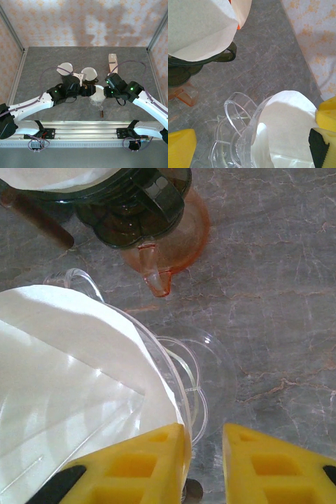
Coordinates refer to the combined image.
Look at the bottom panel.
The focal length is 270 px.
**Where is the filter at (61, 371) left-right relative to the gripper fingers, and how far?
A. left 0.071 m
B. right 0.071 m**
A

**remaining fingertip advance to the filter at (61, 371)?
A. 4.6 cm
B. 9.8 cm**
A

